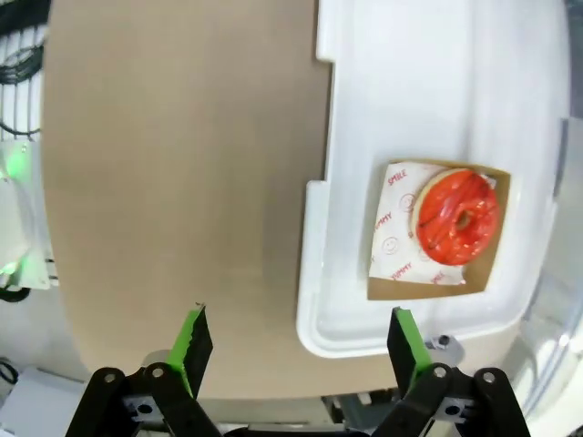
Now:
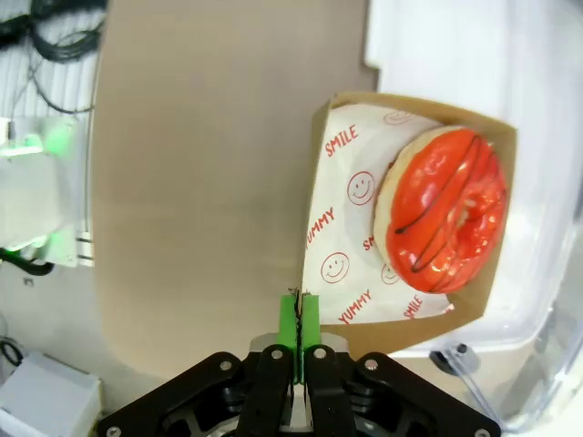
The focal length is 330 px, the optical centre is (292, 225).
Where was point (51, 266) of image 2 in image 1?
[27, 290]
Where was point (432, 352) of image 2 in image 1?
hidden
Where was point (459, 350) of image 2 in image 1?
[441, 342]
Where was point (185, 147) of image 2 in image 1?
[133, 164]
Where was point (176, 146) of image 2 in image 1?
[124, 164]
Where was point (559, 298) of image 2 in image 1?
[543, 277]
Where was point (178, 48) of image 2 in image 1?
[116, 60]
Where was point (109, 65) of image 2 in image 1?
[49, 86]
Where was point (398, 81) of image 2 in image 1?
[354, 70]
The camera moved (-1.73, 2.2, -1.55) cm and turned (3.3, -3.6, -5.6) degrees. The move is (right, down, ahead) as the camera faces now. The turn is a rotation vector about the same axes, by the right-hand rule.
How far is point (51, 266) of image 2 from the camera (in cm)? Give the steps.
Same point in image 1: (27, 290)
Lens distortion: too large to triangulate
Estimated depth ~ 48.0 cm
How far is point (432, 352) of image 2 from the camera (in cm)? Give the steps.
Same point in image 1: hidden, so can't triangulate
Estimated depth ~ 33.7 cm
